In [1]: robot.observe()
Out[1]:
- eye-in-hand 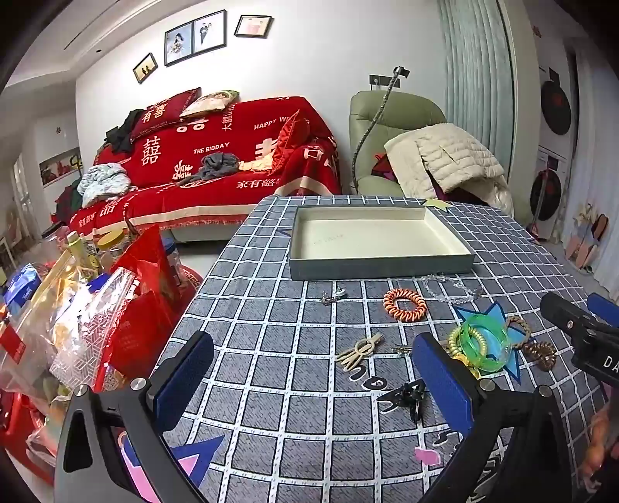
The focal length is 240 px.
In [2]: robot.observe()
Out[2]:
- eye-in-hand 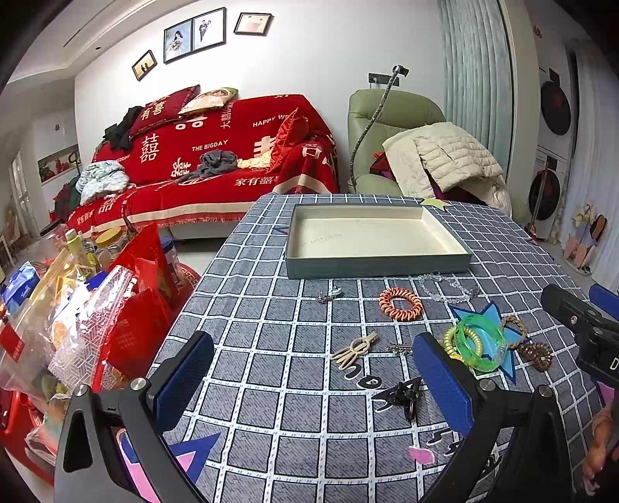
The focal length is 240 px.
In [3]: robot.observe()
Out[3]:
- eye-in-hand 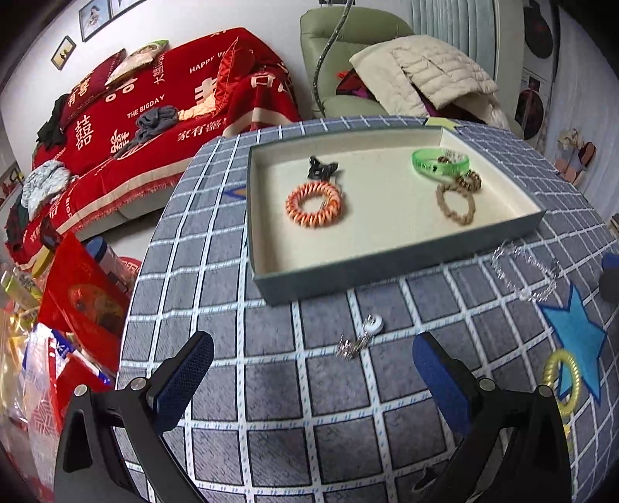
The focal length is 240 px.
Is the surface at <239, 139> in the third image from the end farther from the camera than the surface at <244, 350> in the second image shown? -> Yes.
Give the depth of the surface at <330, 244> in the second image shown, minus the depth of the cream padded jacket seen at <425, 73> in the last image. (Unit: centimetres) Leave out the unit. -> -7
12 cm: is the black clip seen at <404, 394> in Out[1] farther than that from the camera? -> Yes.
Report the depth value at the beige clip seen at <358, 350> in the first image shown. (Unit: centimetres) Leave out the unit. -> 23
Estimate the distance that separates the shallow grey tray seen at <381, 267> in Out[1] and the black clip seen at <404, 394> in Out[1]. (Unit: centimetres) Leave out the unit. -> 18
